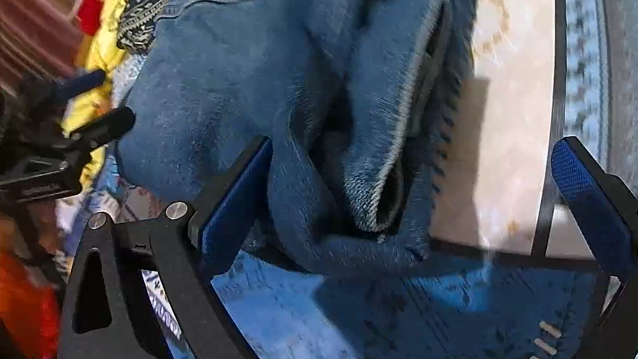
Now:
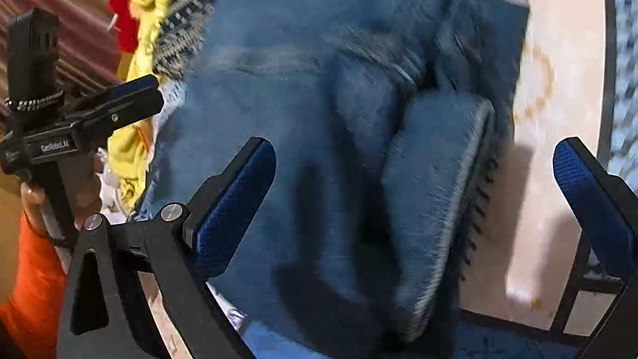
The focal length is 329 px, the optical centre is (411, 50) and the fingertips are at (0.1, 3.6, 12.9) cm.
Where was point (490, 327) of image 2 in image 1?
[467, 256]
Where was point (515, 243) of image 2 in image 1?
[483, 167]
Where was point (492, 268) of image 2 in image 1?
[461, 193]
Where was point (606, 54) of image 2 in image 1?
out of view
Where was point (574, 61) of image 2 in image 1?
[527, 3]
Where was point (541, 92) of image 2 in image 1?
[498, 28]
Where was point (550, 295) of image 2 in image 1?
[525, 220]
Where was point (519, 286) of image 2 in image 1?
[492, 211]
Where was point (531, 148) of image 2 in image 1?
[491, 76]
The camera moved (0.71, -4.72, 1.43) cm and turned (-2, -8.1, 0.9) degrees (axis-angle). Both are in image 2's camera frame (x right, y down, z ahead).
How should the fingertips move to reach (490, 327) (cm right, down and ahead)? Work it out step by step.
Match in image 1: (467, 256)
Lens distortion: too large to triangulate
Estimated depth: about 12.3 cm
Right of the camera: about 4.2 cm
Down from the camera: about 14.6 cm
From the fingertips = (right, down, depth) - fingertips = (4.2, 14.6, 12.3) - (0.1, 3.6, 12.9) = (4.1, 11.0, -0.6) cm
Between the fingers? no
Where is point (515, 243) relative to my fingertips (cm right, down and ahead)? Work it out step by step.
Match in image 1: (483, 167)
Lens distortion: too large to triangulate
Estimated depth: about 14.5 cm
Right of the camera: about 5.5 cm
Down from the camera: about 10.2 cm
From the fingertips = (right, down, depth) - fingertips = (5.5, 10.2, 14.5) - (0.1, 3.6, 12.9) = (5.4, 6.6, 1.6) cm
Between the fingers? no
